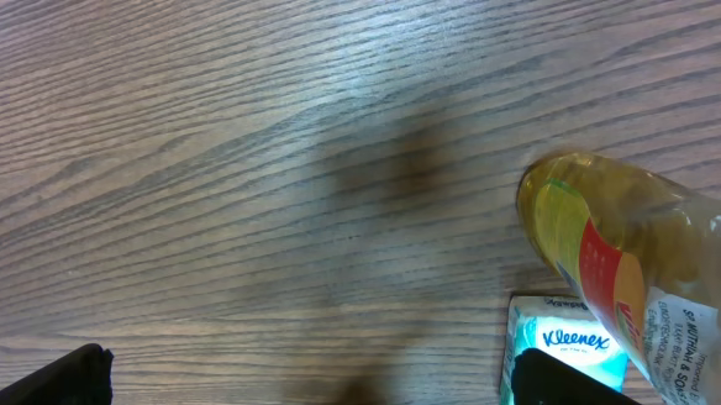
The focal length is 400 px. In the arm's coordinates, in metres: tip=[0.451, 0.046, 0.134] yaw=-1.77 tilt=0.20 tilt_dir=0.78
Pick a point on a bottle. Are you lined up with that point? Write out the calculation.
Bottle: at (624, 230)
Where the gripper would land: (366, 207)
Offset right in the picture ~ 0.083 m
Offset up in the picture ~ 0.024 m (measured parallel to the ground, though from here the point appears below the landing spot)
Picture right, in the arm's axes = (cos(yaw), sin(yaw)) = (cos(-1.77), sin(-1.77)) = (-0.198, -0.980)
Picture up, in the arm's axes = (-sin(yaw), cos(yaw)) = (0.980, -0.198)
Move = offset right * picture right + offset up * picture up = 0.083 * (-0.198, -0.980) + 0.024 * (0.980, -0.198) = (0.007, -0.086) m
Goal = tip + move = (0.451, 0.046) + (0.007, -0.086) = (0.458, -0.040) m
Distance to move = sqrt(0.007**2 + (-0.086)**2) = 0.086 m
Lined up (within 0.02 m)? 0.086 >= 0.02, so no
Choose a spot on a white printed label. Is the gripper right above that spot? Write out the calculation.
White printed label: at (680, 331)
Where the gripper would land: (366, 207)
Offset right in the picture ~ 0.081 m
Offset up in the picture ~ 0.011 m (measured parallel to the ground, though from here the point appears below the landing spot)
Picture right, in the arm's axes = (cos(yaw), sin(yaw)) = (cos(-1.77), sin(-1.77)) = (-0.198, -0.980)
Picture up, in the arm's axes = (-sin(yaw), cos(yaw)) = (0.980, -0.198)
Move = offset right * picture right + offset up * picture up = 0.081 * (-0.198, -0.980) + 0.011 * (0.980, -0.198) = (-0.005, -0.082) m
Goal = tip + move = (0.451, 0.046) + (-0.005, -0.082) = (0.446, -0.036) m
Distance to move = sqrt((-0.005)**2 + (-0.082)**2) = 0.082 m
Lined up (within 0.02 m)? 0.082 >= 0.02, so no
